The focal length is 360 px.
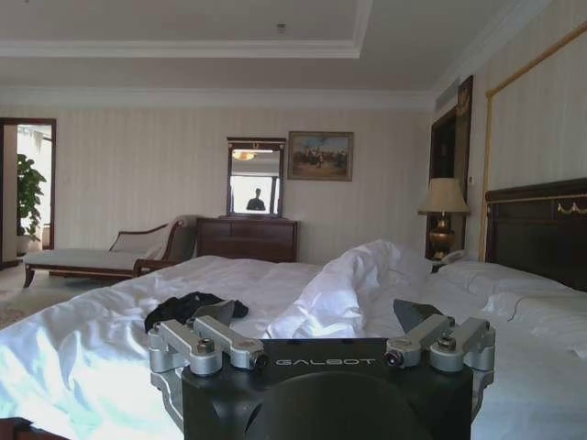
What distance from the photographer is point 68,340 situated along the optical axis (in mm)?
963

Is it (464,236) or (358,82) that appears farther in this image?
(358,82)

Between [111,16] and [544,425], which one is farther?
[111,16]

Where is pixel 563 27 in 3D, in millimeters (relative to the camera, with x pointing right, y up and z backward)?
(1463, 1074, -1960)

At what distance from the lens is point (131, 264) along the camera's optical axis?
386.3 centimetres

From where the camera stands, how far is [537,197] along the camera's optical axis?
2.040 metres

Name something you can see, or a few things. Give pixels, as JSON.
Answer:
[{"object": "clothes", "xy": [192, 307]}]

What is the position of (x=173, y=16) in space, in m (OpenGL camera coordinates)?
(-1.031, 1.765, -3.041)

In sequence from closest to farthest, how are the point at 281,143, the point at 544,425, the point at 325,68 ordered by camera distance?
the point at 544,425 → the point at 325,68 → the point at 281,143

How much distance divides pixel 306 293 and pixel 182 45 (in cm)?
340.2

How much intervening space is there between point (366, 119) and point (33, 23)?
11.346 ft

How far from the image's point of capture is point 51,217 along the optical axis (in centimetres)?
467.6

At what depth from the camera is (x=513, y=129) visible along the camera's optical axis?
2.444m

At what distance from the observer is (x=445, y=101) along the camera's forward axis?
3887 millimetres

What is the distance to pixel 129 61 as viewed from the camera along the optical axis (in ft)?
12.164

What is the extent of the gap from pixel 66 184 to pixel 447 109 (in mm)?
4731

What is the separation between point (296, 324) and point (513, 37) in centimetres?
269.4

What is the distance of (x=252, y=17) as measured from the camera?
9.922 ft
